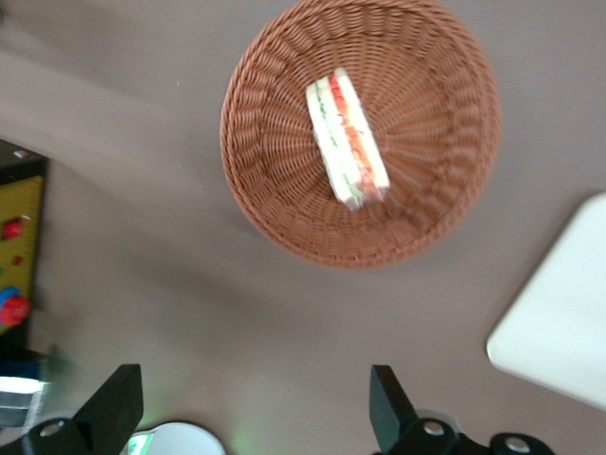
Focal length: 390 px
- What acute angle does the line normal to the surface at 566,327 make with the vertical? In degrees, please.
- Approximately 1°.
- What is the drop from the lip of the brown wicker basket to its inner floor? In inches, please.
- Approximately 1.7in.
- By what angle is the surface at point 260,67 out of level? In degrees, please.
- Approximately 63°.
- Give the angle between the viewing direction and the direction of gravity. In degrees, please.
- Approximately 19°.
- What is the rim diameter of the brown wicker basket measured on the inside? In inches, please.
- Approximately 11.0in.
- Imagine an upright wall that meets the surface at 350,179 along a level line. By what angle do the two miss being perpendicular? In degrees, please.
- Approximately 34°.
